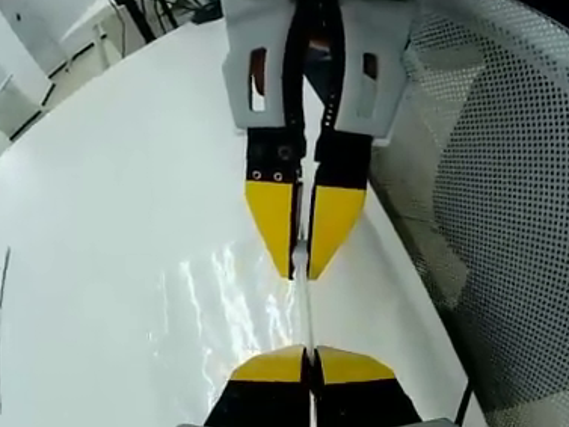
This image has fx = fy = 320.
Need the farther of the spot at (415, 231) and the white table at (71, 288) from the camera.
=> The white table at (71, 288), it's more distant.
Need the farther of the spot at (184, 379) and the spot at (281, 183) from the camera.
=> The spot at (184, 379), it's more distant.
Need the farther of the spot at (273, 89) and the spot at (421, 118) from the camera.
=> The spot at (421, 118), it's more distant.
